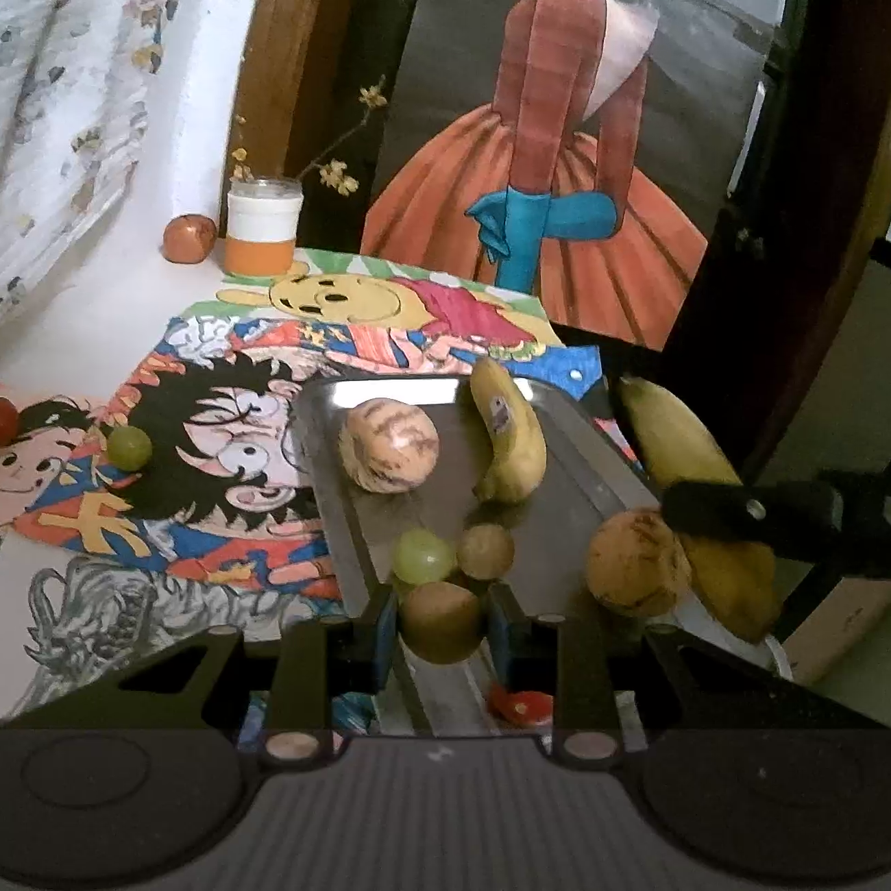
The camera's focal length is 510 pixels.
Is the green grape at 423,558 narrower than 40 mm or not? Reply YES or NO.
YES
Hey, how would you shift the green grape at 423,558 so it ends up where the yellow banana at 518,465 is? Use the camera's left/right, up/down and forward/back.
Right by 51 mm / up by 42 mm / forward by 56 mm
